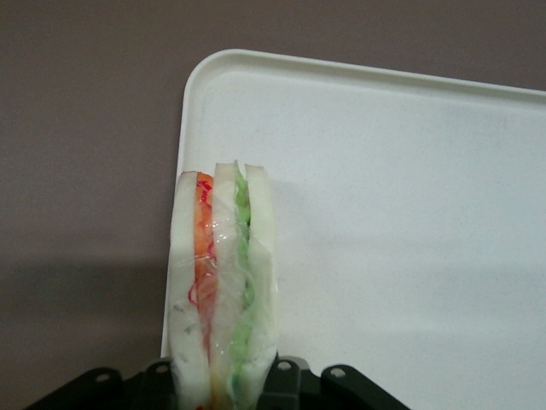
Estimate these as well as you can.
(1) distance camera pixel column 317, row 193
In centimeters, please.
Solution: 23.1cm.
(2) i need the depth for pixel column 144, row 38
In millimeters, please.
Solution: 226mm.
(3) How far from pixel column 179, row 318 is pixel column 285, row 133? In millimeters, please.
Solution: 154mm.
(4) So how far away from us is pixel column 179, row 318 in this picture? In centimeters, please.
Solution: 11.5cm.
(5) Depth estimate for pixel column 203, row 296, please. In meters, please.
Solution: 0.117m.
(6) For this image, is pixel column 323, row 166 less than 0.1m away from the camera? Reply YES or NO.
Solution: NO.
